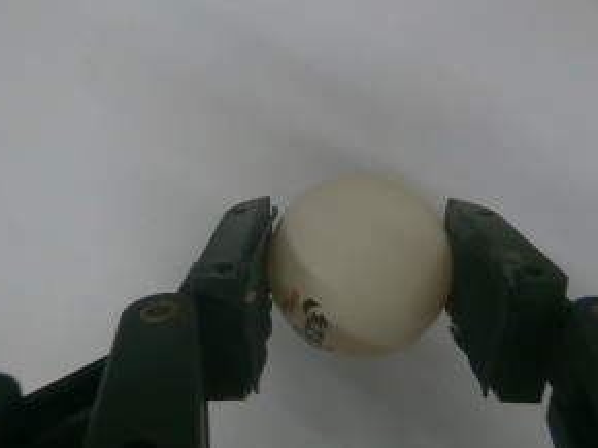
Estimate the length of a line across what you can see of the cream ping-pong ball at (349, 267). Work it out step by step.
Real size ≈ 3.6 cm
Edge pixels: (269, 267), (450, 267)
Size in pixels = 450 - 269 = 181 px
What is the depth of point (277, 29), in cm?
17.8
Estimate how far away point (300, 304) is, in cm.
8.3
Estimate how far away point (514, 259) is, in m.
0.07
